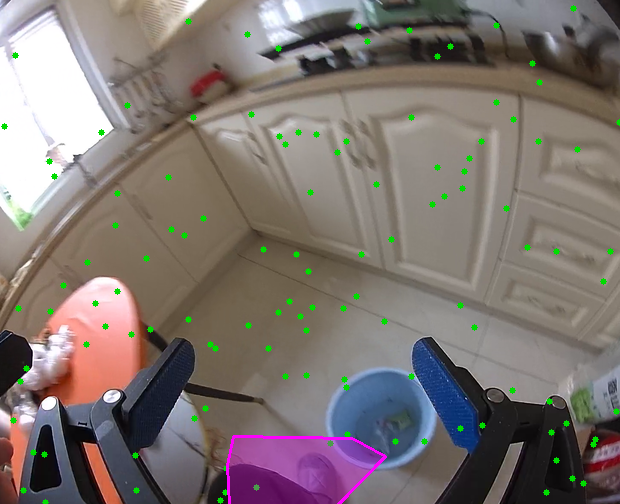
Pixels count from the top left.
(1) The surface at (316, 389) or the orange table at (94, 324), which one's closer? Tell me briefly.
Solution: The nearer one is the orange table at (94, 324).
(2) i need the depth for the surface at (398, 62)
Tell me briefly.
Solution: That's 50 cm.
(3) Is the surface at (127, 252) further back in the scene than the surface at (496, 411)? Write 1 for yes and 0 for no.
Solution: 1
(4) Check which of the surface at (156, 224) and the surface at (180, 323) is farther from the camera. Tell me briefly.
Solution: I'd go with the surface at (180, 323).
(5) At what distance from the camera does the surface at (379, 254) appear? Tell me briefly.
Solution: I'd estimate 96 cm.
